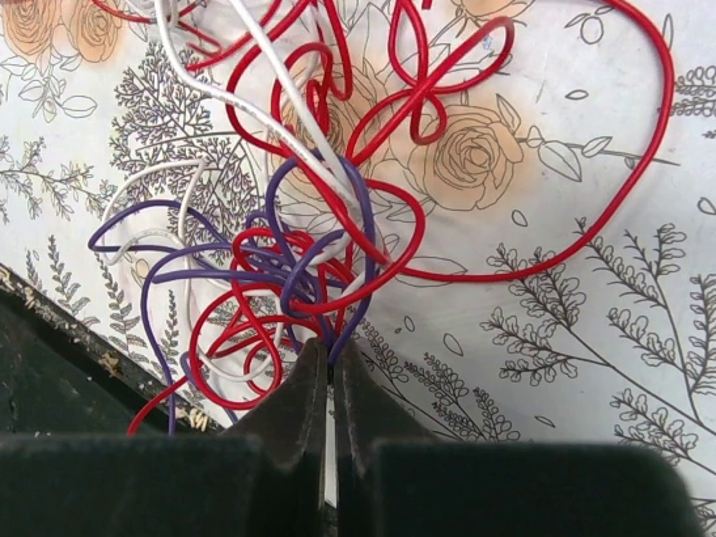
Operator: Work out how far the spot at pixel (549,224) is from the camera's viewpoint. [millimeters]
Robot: 123 mm.
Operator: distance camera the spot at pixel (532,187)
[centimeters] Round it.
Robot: 12 cm, roughly.
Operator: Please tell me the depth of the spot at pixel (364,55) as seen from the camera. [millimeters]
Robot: Estimated at 139 mm.
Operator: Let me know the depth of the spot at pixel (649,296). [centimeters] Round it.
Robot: 12 cm or so.
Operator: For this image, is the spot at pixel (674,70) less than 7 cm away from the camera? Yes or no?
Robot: no
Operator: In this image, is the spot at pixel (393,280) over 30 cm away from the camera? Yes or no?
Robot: no
